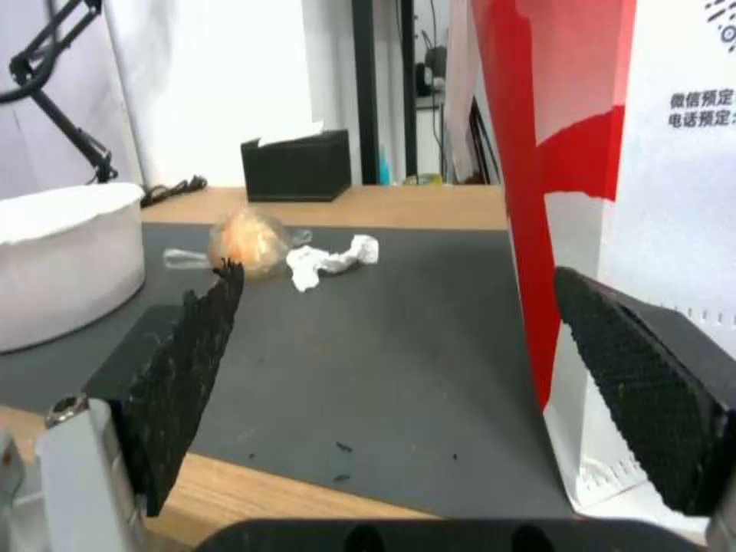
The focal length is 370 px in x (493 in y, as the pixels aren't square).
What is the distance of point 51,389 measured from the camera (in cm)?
33.0

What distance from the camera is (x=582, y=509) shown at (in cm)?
20.8

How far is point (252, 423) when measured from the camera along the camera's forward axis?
28.0cm

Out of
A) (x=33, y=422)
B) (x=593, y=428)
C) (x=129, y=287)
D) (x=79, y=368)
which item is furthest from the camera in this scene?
(x=129, y=287)

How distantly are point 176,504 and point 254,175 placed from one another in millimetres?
643

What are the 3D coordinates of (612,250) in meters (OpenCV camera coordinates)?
(0.112, -0.009, 0.173)

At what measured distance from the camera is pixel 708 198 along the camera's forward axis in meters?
0.152

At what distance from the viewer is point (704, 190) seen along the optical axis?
152 millimetres

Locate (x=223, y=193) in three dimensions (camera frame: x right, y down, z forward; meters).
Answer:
(-0.361, -0.150, 0.916)

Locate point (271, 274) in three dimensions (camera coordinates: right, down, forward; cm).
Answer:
(-12.4, -0.1, 46.8)

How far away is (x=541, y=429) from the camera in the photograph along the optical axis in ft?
0.835

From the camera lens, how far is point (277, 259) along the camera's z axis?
465mm

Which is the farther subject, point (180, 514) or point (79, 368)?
point (79, 368)

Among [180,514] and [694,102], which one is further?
[180,514]

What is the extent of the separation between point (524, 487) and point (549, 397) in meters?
0.044

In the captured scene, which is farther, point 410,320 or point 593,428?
point 410,320

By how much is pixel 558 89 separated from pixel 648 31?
0.040m

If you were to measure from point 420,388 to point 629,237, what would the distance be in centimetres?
16.9

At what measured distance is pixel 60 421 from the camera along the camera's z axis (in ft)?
0.207

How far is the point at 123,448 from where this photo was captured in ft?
0.223

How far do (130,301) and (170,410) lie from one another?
441 mm

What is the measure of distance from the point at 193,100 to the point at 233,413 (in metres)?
0.858

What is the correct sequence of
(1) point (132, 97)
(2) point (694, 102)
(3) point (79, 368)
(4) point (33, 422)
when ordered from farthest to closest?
1. (1) point (132, 97)
2. (3) point (79, 368)
3. (4) point (33, 422)
4. (2) point (694, 102)
